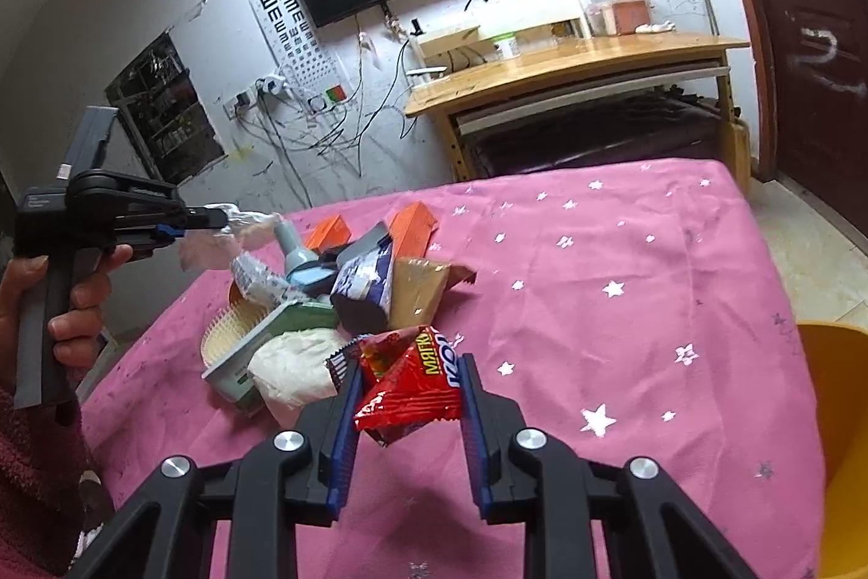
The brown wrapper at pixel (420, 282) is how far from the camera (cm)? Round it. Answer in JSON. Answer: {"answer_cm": 21}
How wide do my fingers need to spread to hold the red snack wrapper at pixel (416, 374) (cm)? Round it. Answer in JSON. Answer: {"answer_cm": 3}
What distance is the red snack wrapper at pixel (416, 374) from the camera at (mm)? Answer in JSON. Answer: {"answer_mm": 107}
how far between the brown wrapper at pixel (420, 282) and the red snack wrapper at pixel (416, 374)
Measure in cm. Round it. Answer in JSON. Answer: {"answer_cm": 10}
